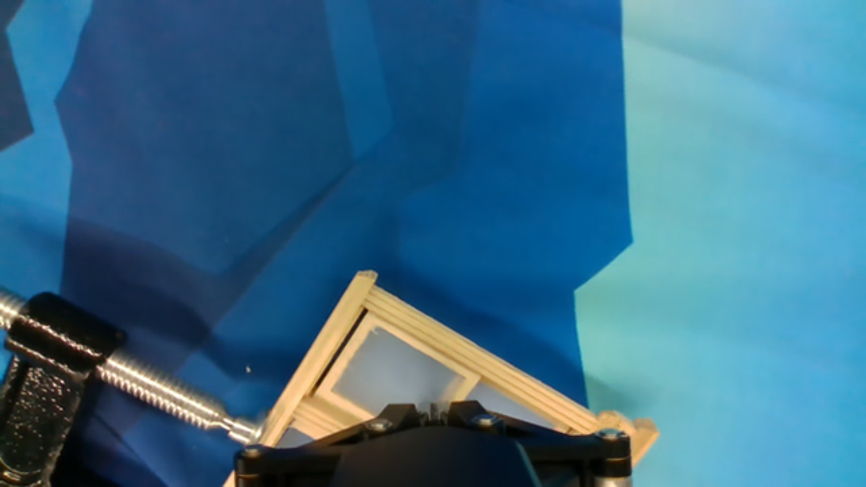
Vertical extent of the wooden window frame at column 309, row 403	2.0 cm
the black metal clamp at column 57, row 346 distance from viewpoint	25.1 cm
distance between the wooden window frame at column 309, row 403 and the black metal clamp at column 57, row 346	10.5 cm
